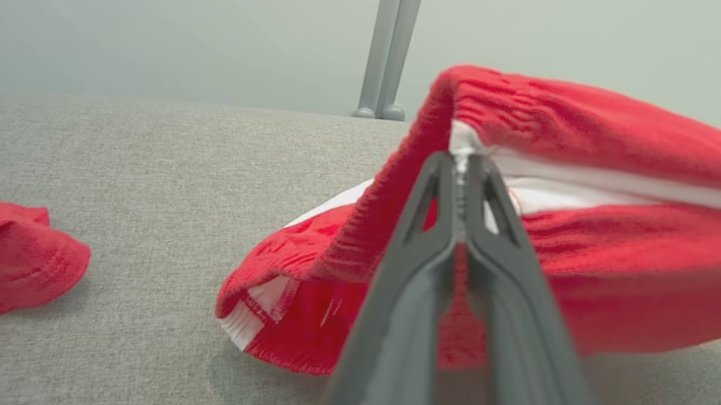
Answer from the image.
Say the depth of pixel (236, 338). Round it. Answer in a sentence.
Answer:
I'd say 23 cm.
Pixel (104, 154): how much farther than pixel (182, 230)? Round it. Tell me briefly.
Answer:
5 cm farther.
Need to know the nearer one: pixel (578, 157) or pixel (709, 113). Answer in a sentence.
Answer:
The nearer one is pixel (578, 157).
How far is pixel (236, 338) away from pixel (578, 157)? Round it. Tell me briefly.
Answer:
~17 cm
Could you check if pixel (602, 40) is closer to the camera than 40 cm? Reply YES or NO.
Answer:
NO.
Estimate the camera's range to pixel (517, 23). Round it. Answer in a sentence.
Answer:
It's 78 cm away.
